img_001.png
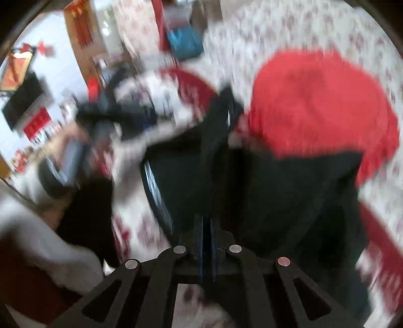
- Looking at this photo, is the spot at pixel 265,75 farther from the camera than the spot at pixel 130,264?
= yes
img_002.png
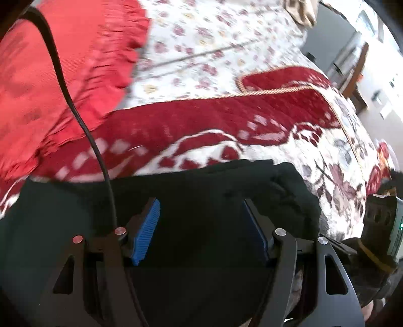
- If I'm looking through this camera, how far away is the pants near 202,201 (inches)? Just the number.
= 5.5
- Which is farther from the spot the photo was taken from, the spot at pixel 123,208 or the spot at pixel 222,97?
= spot at pixel 222,97
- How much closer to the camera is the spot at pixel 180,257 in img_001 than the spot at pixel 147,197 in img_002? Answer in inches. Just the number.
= 2.5
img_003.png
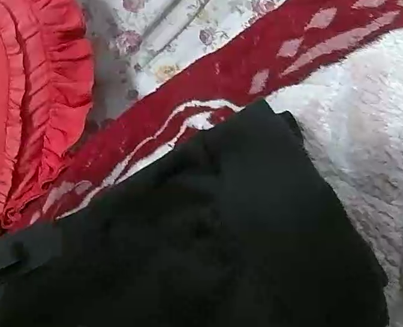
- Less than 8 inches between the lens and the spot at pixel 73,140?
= no
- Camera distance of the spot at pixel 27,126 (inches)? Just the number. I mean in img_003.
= 13.7
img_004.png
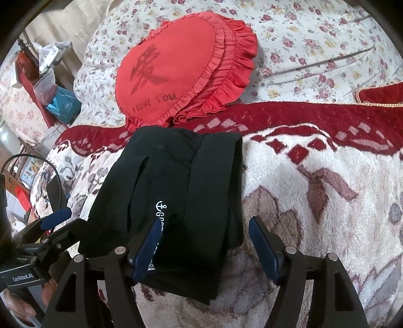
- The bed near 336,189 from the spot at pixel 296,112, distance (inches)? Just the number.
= 5.8
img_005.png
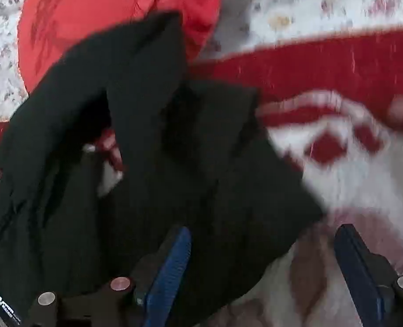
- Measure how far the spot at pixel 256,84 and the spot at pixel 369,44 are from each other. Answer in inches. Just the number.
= 3.9
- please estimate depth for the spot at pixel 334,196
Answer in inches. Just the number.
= 4.9
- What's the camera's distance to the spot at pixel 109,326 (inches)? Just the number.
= 2.4
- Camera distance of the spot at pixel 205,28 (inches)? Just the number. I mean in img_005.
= 10.0
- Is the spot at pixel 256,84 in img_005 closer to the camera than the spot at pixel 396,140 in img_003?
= no
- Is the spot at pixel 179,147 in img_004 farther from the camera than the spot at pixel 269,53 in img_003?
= no
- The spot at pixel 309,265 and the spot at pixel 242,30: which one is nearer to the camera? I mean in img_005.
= spot at pixel 309,265
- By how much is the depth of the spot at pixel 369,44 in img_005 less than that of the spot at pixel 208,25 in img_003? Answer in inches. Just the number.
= 8.8
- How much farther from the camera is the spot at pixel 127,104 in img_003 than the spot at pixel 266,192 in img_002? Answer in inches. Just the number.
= 10.9
